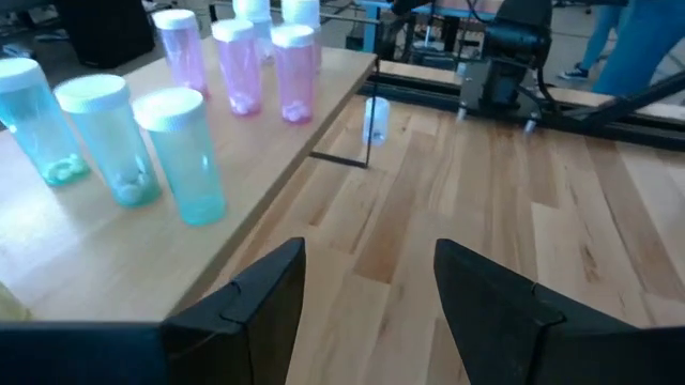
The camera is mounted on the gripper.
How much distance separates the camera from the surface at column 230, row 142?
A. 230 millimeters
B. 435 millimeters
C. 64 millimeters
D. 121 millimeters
A
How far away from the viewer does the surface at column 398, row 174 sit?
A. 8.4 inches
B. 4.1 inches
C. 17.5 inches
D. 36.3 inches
C
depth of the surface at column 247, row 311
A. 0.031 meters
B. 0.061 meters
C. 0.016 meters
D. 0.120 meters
B
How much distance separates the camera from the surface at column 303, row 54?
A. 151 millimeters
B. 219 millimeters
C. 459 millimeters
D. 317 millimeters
B
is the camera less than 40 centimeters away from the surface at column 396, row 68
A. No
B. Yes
A
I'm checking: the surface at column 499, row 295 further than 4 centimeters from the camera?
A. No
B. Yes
B
